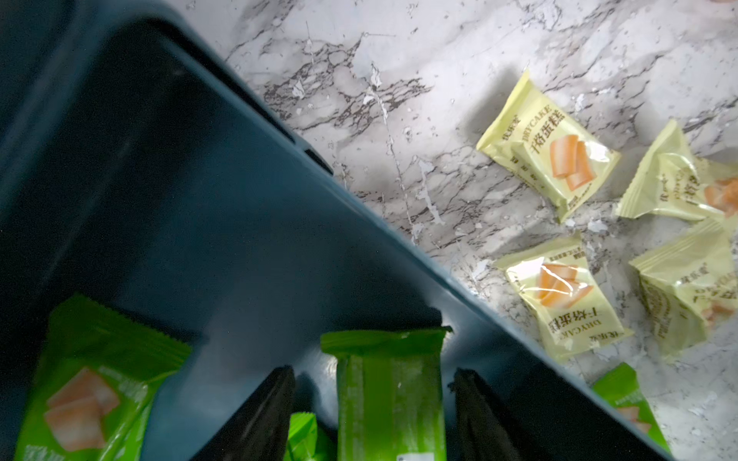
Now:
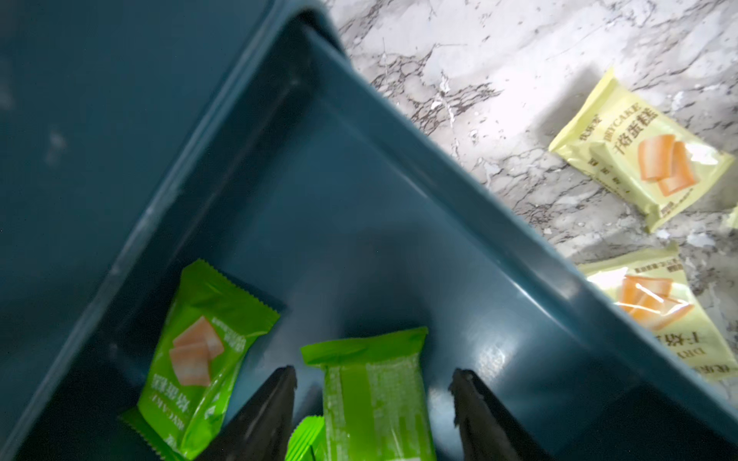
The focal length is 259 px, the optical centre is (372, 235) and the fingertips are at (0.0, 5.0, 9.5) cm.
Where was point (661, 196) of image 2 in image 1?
[568, 191]
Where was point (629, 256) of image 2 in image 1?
[545, 245]
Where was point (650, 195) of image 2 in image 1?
[560, 191]
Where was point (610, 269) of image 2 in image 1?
[530, 258]
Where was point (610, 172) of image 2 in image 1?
[528, 169]
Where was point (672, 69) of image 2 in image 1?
[575, 73]
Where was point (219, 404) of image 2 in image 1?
[126, 458]
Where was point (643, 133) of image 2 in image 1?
[553, 133]
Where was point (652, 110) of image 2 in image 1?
[560, 112]
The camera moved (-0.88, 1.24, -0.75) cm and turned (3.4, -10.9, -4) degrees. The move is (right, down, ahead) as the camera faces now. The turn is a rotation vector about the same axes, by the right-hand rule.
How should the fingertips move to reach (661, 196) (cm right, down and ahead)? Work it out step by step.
Match in image 1: (568, 191)
Lens distortion: small
Without the rotation = (568, 191) rotated by (-3.4, 10.9, 4) degrees = (660, 218)
Disparity in y = 218 - 196 = 22 px
Pixels from centre = 218 - 235 = -17 px
Depth = (focal length * move down - pixels from centre * move ahead) / disparity = (259 * 1.24 - (-17) * (-0.75)) / 22 = (321.16 - 12.75) / 22 = 308.41 / 22 = 14.0 cm
Right of the camera = (x - centre x) * depth / focal length = (661 - 372) * 14.0 / 259 = 15.6 cm
Down from the camera = (y - centre y) * depth / focal length = (196 - 235) * 14.0 / 259 = -2.1 cm
From the fingertips = (right, down, depth) - fingertips = (15.6, -2.1, 14.0) - (0.0, 5.0, 9.5) = (15.6, -7.1, 4.5) cm
Between the fingers? no
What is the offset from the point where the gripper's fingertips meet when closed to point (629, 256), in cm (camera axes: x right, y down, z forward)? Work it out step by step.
Match in image 1: (545, 245)
Lens distortion: small
Without the rotation = (545, 245) rotated by (-3.4, 10.9, 4) degrees = (627, 280)
Disparity in y = 280 - 256 = 24 px
Pixels from centre = 280 - 235 = 45 px
Depth = (focal length * move down - pixels from centre * move ahead) / disparity = (259 * 1.24 - 45 * (-0.75)) / 24 = (321.16 - (-33.75)) / 24 = 354.91 / 24 = 14.8 cm
Right of the camera = (x - centre x) * depth / focal length = (629 - 372) * 14.8 / 259 = 14.7 cm
Down from the camera = (y - centre y) * depth / focal length = (256 - 235) * 14.8 / 259 = 1.2 cm
From the fingertips = (right, down, depth) - fingertips = (14.7, 1.2, 14.8) - (0.0, 5.0, 9.5) = (14.7, -3.8, 5.3) cm
Between the fingers? no
